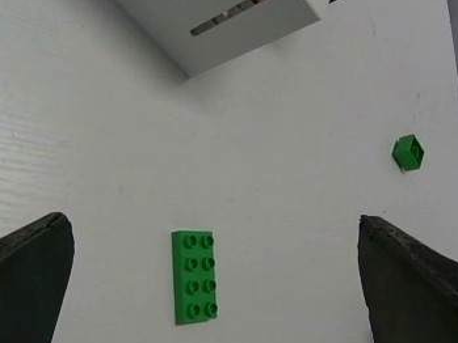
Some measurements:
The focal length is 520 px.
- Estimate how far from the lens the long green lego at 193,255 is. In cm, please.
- About 37.0cm.
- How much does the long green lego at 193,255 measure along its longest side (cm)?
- About 6.4cm.
